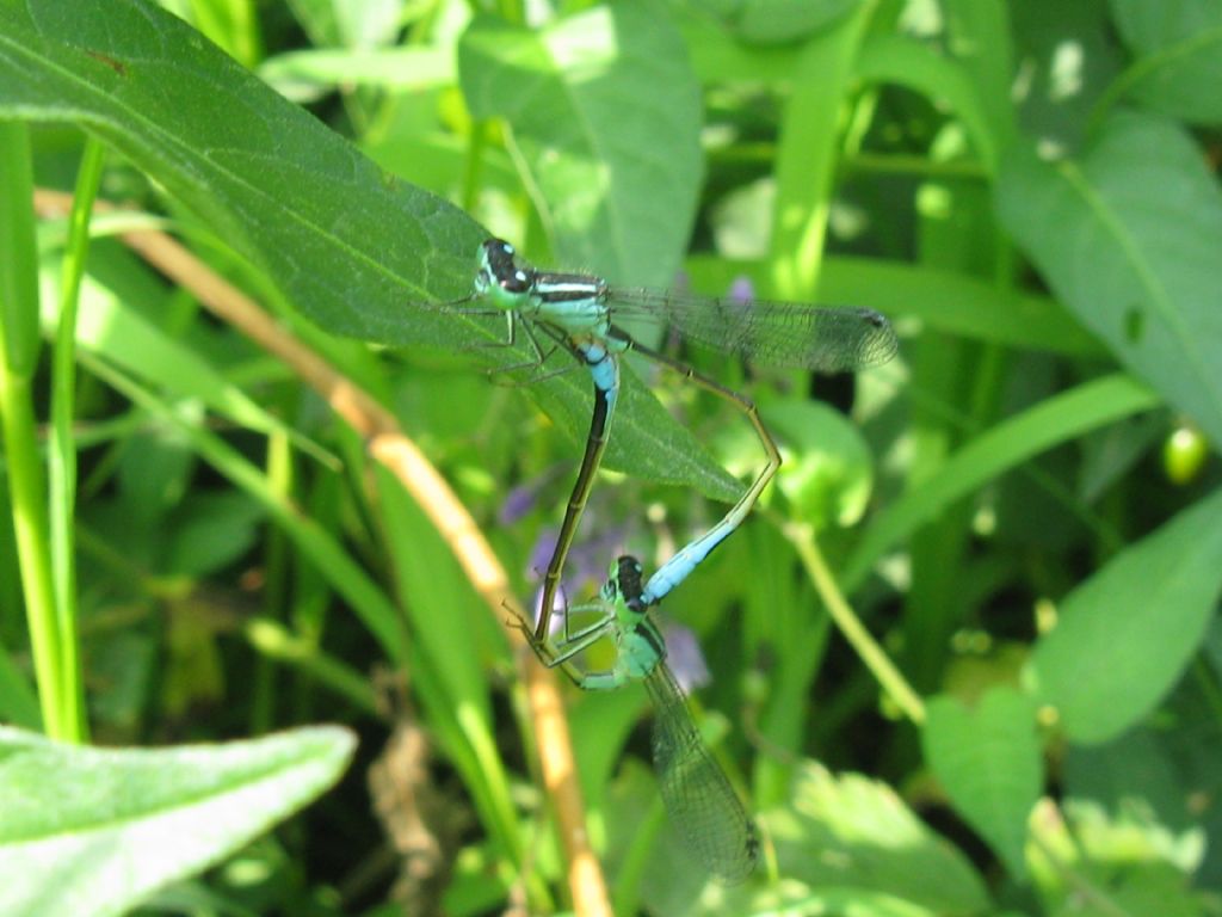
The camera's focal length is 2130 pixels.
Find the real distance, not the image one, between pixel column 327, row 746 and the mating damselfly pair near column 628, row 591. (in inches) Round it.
2 inches.
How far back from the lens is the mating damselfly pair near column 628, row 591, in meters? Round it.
0.13 meters.
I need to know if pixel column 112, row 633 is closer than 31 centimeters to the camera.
Yes.
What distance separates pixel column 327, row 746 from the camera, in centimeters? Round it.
9 centimeters.
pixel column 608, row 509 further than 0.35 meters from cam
No.
